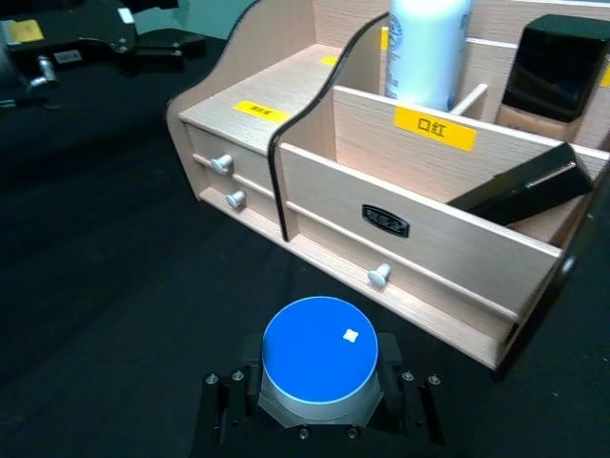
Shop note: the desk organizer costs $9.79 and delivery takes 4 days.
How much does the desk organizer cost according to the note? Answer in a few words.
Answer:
$9.79
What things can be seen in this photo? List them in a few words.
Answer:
Wooden organizer, bottles, black tube, blue-topped object, robot arm
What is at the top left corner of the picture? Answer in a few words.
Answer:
Part of a black robot arm
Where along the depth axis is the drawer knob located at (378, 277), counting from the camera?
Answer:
23.0 cm
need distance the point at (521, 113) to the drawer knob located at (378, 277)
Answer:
12.1 cm
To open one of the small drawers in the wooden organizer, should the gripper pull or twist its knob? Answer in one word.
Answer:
Pull
